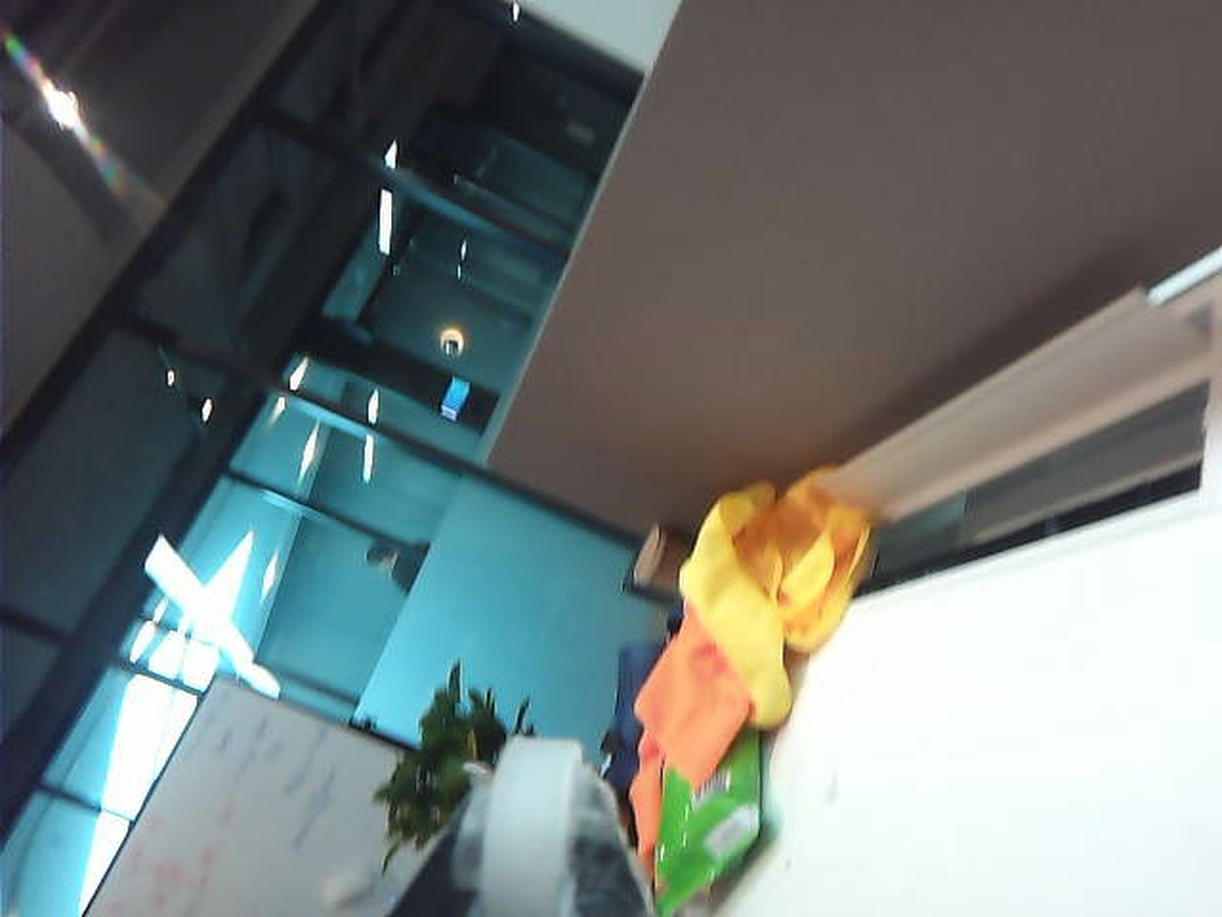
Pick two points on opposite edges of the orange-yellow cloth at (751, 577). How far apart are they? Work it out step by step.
Physical size ~ 14.1 cm
Opposite edges: (695, 545), (836, 626)
Size in pixels = sqrt((836 - 695)**2 + (626 - 545)**2) = 163 px
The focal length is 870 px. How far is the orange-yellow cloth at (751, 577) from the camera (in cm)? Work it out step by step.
Depth = focal length * physical size / size in pixels = 870 * 14.1 / 163 = 75.3 cm
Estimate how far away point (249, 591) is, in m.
4.332
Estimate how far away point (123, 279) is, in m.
3.001
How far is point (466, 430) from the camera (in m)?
4.835
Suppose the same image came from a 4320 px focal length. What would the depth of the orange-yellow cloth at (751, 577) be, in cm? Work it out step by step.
Depth = focal length * physical size / size in pixels = 4320 * 14.1 / 163 = 373.7 cm
